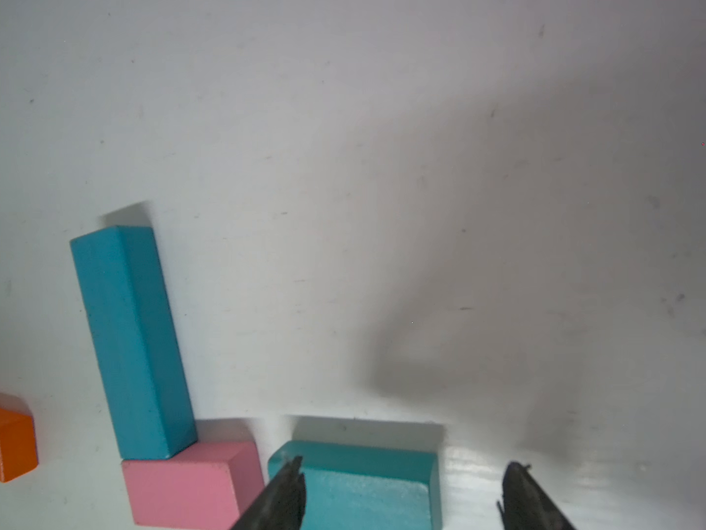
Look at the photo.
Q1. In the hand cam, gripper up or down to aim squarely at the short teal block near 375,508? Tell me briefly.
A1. Looks like down.

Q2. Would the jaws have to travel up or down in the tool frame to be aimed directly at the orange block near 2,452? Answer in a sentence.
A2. Move down.

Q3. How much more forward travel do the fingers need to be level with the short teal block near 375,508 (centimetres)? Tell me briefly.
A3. Approximately 0.7 cm.

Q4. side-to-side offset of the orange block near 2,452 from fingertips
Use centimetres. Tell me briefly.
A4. Best guess: 19.7 cm left.

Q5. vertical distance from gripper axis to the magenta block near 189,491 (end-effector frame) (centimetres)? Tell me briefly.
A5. Around 3.6 cm down, I think.

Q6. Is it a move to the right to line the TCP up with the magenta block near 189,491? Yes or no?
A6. no

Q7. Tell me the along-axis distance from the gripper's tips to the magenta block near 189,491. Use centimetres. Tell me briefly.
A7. About 2.2 cm, forward only.

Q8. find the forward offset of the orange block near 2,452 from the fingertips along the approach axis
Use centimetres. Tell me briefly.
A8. About 4.9 cm.

